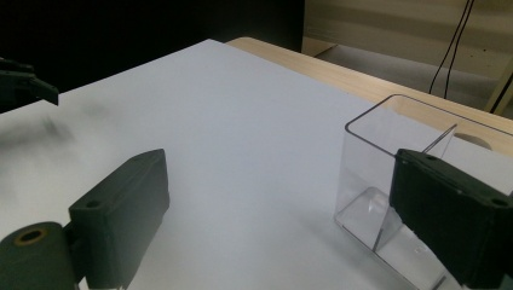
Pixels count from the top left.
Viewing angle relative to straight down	50°
